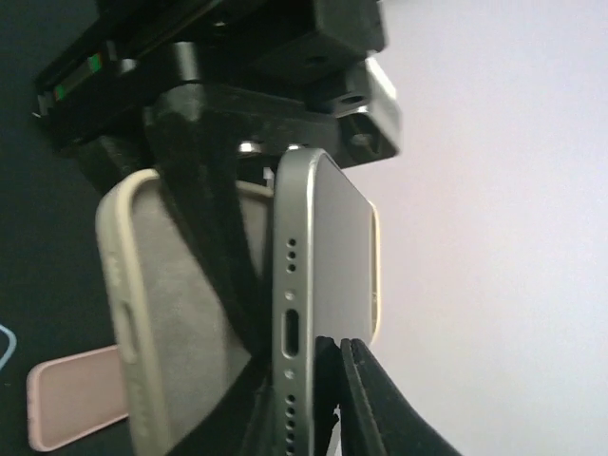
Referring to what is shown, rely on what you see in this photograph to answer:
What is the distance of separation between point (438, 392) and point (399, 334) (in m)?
0.095

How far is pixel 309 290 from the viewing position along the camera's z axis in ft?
0.260

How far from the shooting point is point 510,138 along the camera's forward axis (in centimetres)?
53.5

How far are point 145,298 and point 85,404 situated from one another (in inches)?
14.40

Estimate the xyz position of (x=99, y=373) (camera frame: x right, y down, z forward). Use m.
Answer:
(-0.208, 0.150, 0.381)

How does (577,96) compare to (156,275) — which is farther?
(577,96)

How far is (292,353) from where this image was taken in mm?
78

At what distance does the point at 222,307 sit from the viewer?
10.9cm

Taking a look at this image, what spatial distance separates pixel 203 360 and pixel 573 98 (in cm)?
61.5

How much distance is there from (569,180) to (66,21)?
0.662 meters

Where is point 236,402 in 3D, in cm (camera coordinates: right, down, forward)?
(-1.1, 3.1, 6.5)

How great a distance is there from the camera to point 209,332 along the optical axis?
4.15 inches

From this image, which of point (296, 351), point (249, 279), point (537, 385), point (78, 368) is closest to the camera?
point (296, 351)

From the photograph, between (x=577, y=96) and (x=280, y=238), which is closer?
(x=280, y=238)

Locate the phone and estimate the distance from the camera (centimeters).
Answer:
(296,285), 8.0 centimeters

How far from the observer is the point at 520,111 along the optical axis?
0.536 m

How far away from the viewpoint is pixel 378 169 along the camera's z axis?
2.014 ft

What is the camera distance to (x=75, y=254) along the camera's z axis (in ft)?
1.263
